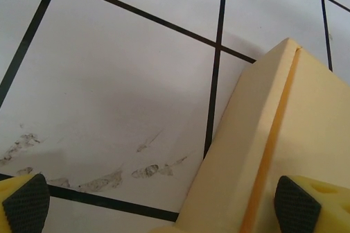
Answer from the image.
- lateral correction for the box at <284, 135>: 5.0 cm right.
